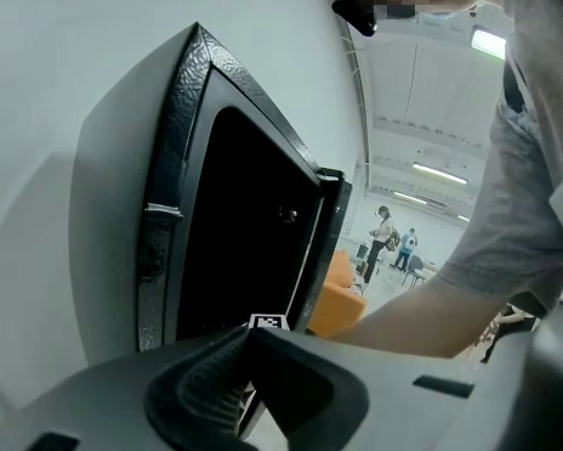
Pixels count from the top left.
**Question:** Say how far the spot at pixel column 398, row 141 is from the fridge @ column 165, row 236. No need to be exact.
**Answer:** about 3950 mm

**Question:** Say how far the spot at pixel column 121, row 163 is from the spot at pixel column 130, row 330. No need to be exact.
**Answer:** about 100 mm

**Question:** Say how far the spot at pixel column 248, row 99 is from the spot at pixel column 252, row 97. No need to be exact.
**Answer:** about 6 mm

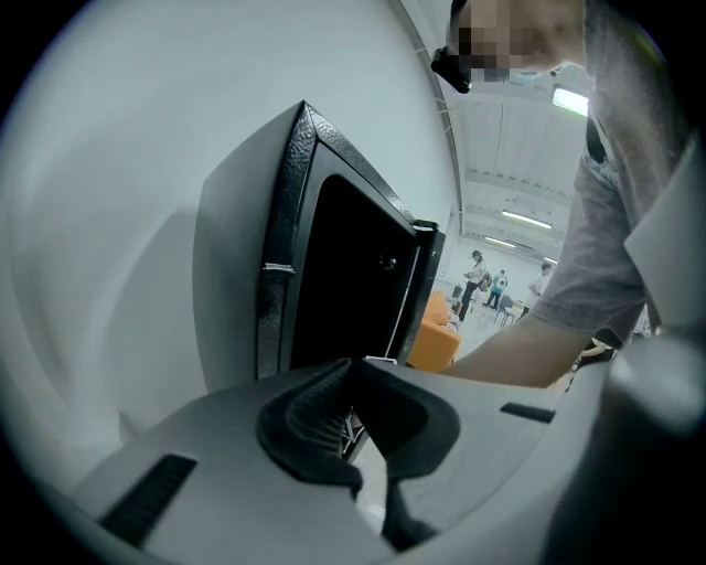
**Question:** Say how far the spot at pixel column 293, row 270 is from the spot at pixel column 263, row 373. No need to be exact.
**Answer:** about 88 mm

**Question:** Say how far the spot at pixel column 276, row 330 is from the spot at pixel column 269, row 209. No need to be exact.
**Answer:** about 83 mm

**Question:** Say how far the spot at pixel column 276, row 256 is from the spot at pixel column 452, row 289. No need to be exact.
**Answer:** about 3297 mm

